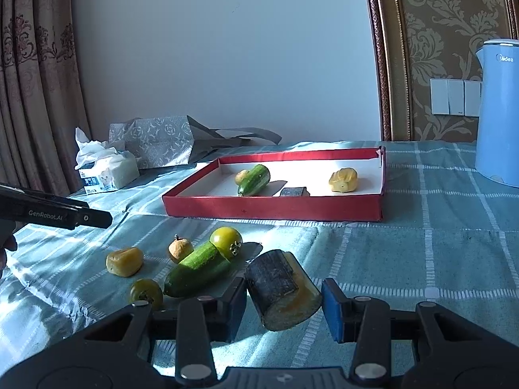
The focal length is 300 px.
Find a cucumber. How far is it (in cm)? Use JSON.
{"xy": [205, 263], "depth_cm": 27.1}
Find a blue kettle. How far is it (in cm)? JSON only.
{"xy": [517, 144], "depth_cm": 34.3}
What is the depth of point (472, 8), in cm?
47.7
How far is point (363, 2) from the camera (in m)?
0.63
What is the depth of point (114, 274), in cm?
30.5
